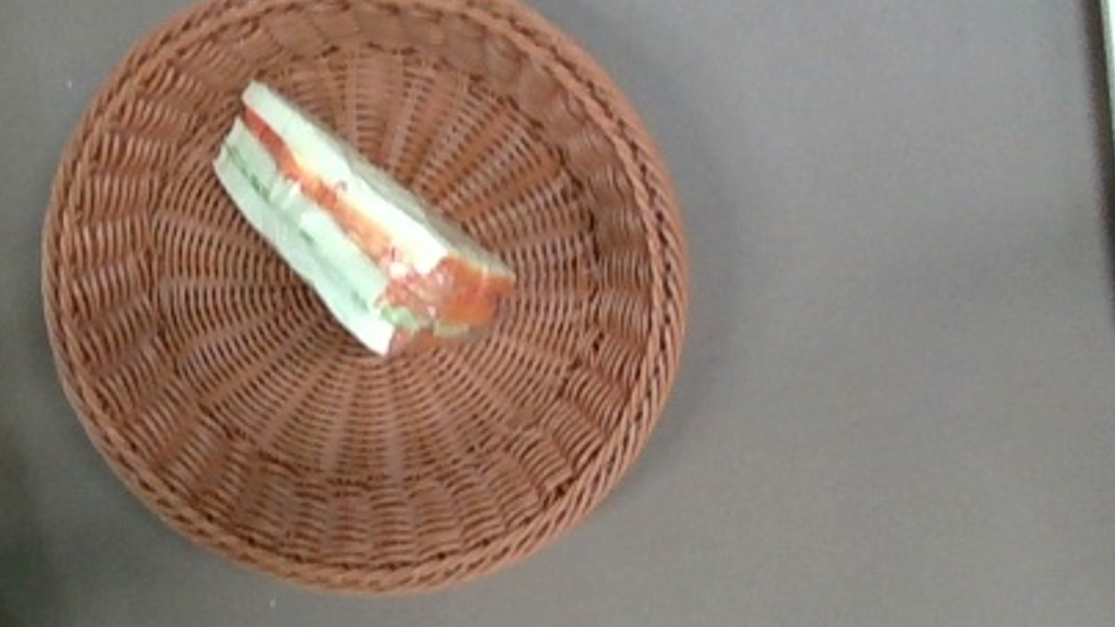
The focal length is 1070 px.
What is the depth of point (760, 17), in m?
0.506
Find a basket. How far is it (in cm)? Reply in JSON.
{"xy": [249, 415], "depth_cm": 54.1}
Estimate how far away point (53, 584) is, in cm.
57.7
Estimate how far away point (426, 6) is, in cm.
45.4
